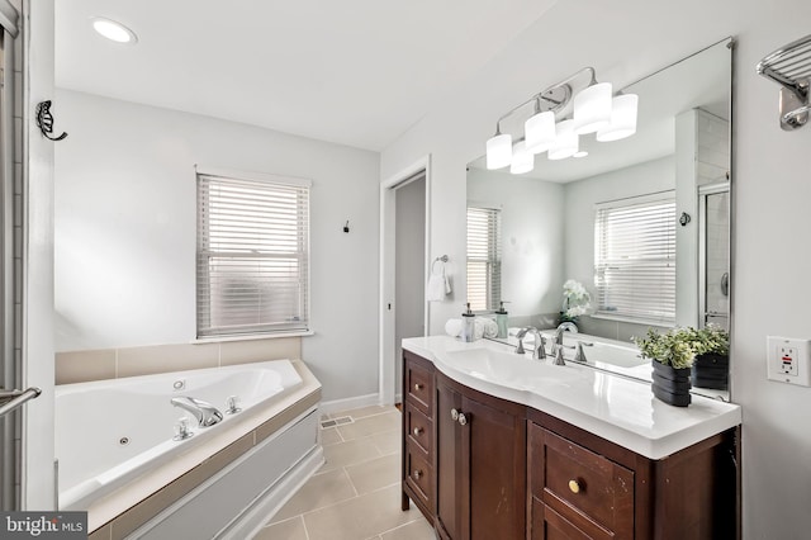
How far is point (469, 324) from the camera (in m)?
1.942
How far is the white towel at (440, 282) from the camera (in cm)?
234.0
